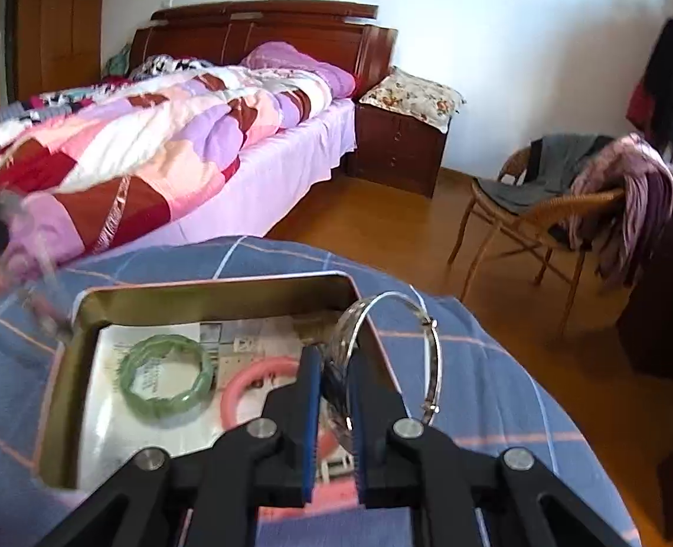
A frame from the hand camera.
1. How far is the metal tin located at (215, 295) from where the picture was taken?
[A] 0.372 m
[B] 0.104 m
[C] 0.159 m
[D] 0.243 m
D
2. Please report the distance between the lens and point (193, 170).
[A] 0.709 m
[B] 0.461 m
A
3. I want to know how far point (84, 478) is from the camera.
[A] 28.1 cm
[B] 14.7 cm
B
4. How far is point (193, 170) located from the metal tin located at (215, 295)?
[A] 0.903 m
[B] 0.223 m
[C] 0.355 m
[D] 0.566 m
D
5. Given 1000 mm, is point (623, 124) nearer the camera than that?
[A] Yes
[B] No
B
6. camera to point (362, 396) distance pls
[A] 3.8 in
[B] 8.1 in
A
